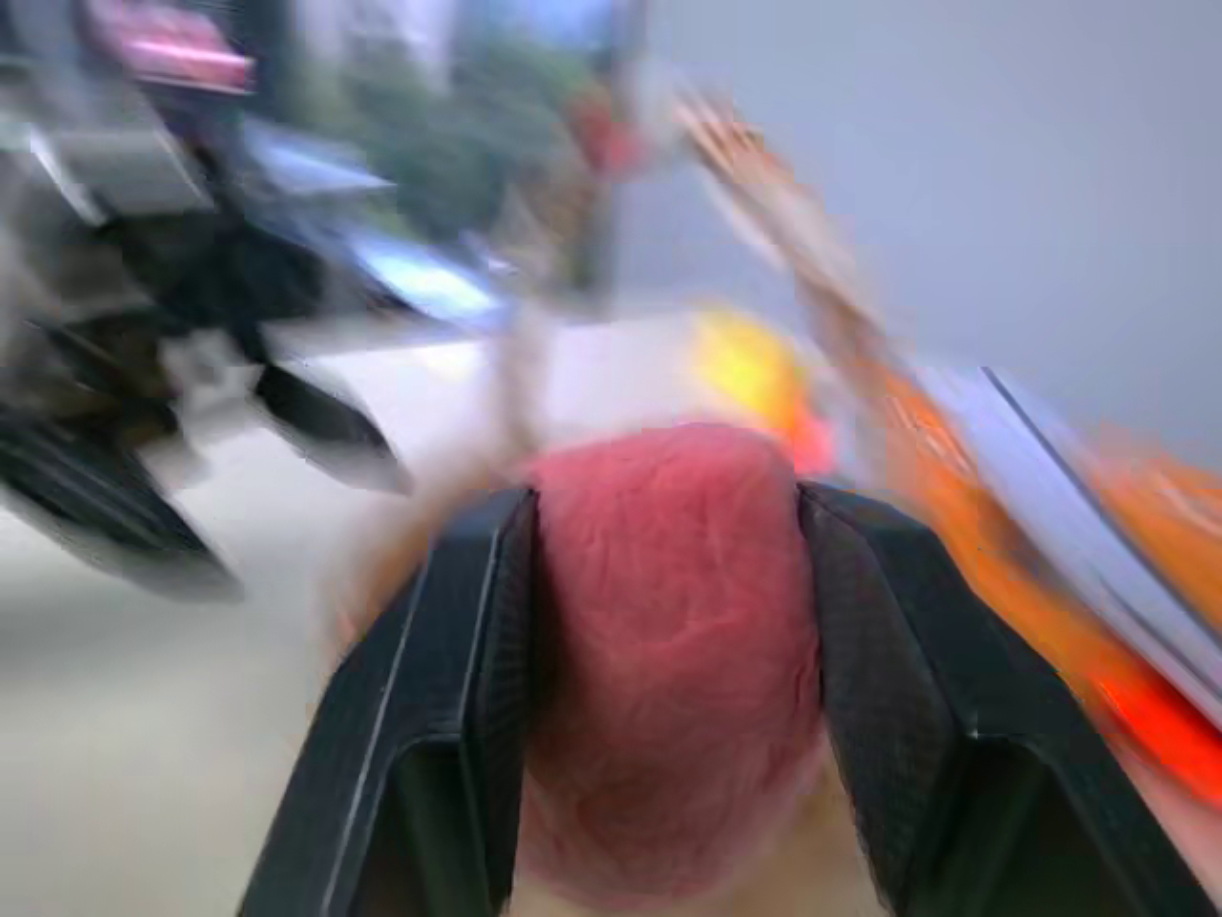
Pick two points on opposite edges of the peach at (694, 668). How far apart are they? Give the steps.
Actual size ~ 3.1 cm
Edges: (541, 662), (819, 673)
Size in pixels = sqrt((819 - 541)**2 + (673 - 662)**2) = 278 px
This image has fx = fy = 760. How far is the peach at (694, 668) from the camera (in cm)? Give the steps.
Depth = focal length * actual size / size in pixels = 760 * 3.1 / 278 = 8.5 cm
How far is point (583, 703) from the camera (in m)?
0.082
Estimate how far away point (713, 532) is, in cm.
8.6
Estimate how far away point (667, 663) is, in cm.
7.9
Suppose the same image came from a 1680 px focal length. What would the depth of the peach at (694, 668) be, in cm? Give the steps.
Depth = focal length * actual size / size in pixels = 1680 * 3.1 / 278 = 18.7 cm
